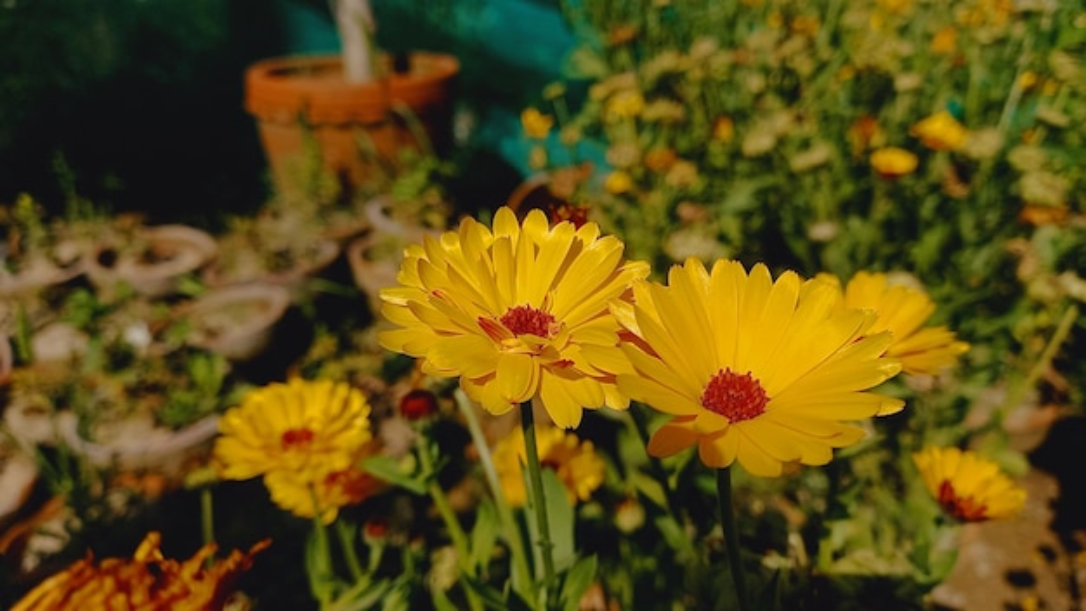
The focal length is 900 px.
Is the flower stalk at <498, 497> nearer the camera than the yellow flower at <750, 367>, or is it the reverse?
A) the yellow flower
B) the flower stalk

A

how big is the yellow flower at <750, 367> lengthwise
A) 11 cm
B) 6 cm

B

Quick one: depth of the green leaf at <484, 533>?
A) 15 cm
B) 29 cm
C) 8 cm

B

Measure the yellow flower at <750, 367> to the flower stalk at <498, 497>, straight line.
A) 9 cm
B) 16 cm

A

